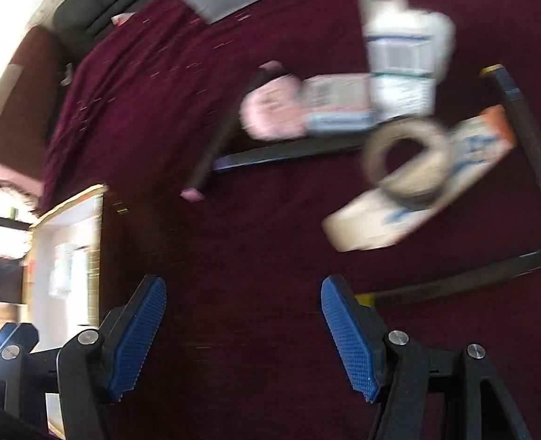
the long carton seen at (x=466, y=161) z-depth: 15.2 cm
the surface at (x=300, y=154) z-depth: 20.7 cm
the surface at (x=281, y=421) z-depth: 17.4 cm
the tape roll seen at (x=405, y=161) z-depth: 18.0 cm
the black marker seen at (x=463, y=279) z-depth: 14.7 cm
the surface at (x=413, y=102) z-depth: 15.0 cm
